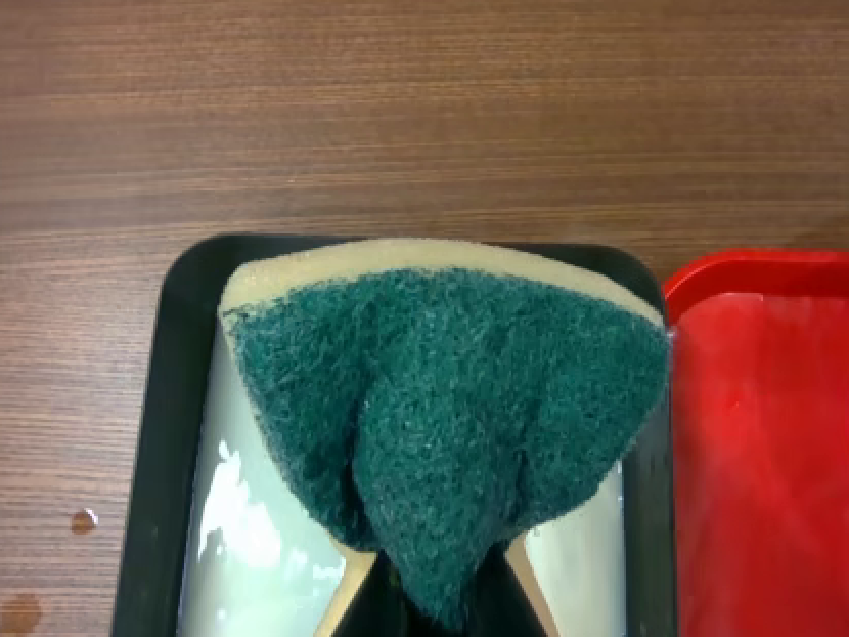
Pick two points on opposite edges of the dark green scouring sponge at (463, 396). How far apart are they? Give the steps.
True size ≈ 4.9 cm
Edge pixels: (298, 254), (583, 500)
Apparent size = √((583 − 298)² + (500 − 254)²) = 376 px
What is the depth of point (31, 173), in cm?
31.0
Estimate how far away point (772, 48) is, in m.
0.318
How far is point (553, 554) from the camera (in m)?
0.256
